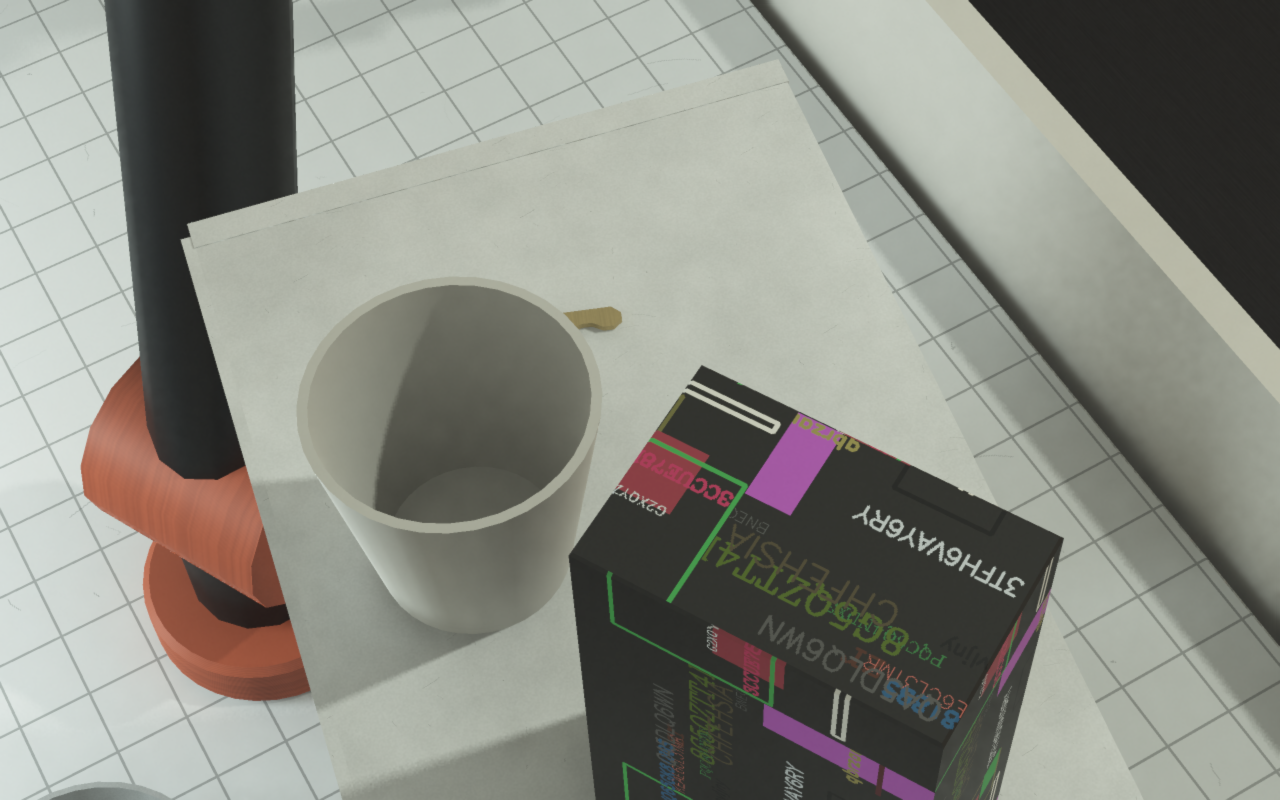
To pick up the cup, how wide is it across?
81 millimetres.
